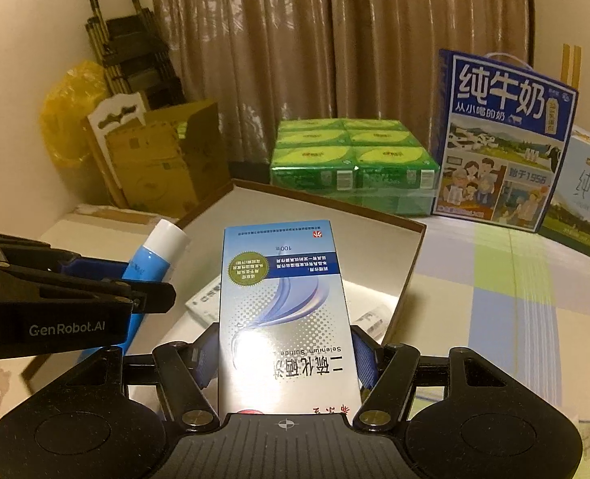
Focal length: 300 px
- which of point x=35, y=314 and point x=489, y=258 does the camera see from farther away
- Point x=489, y=258.
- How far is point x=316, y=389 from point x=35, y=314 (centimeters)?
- 10.4 cm.
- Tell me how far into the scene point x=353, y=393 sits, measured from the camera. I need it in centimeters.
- 10.6 cm.
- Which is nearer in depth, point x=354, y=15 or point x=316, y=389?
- Point x=316, y=389.
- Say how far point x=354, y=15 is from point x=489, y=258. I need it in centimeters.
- 114.8 cm.
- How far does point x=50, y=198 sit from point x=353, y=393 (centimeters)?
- 156.9 cm.
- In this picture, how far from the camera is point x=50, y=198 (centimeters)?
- 109.2 cm.
